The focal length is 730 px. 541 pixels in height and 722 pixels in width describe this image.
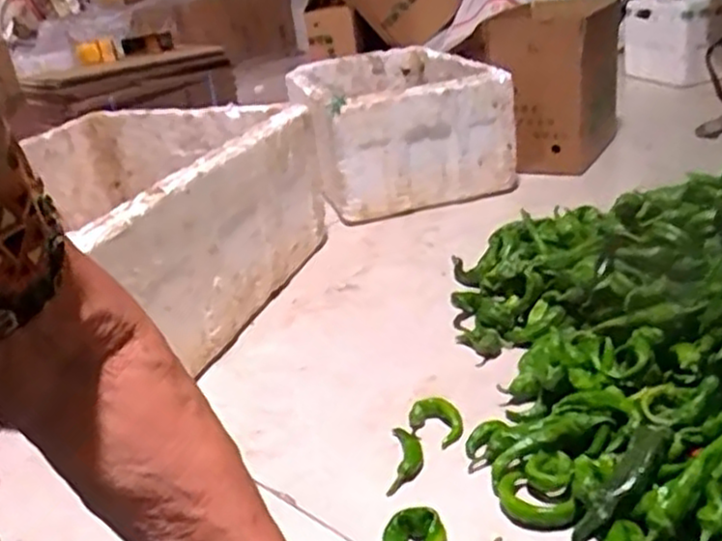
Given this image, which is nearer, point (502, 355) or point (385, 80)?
point (502, 355)

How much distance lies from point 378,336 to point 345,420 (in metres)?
0.18

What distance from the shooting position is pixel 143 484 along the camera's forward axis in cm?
35.9

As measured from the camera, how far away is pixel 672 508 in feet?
1.78

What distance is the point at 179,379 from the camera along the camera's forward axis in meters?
0.38

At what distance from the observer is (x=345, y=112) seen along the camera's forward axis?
1241 millimetres

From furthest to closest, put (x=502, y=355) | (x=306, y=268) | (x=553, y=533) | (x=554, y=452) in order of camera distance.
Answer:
(x=306, y=268) > (x=502, y=355) > (x=554, y=452) > (x=553, y=533)

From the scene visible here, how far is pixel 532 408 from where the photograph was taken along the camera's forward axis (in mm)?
769

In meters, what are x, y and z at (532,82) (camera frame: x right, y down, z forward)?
(0.321, -0.353, 1.372)

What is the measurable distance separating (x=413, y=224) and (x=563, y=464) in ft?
2.33

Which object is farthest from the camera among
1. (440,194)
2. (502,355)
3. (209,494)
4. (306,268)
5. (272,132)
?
(440,194)

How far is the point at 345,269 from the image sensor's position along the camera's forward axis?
115.9 cm

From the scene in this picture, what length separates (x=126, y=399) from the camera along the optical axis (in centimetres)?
35.9

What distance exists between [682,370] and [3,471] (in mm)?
727

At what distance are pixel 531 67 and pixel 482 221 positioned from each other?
303mm

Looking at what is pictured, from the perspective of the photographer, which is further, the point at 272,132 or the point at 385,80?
the point at 385,80

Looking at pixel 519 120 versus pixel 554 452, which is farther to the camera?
pixel 519 120

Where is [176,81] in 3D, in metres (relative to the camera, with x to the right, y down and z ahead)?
(-0.533, -0.546, 2.109)

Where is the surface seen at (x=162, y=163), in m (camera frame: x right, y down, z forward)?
(-0.344, -0.185, 1.268)

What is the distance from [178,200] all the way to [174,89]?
1.35 m

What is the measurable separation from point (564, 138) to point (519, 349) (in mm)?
643

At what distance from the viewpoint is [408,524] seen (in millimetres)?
621

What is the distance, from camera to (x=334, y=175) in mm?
1298
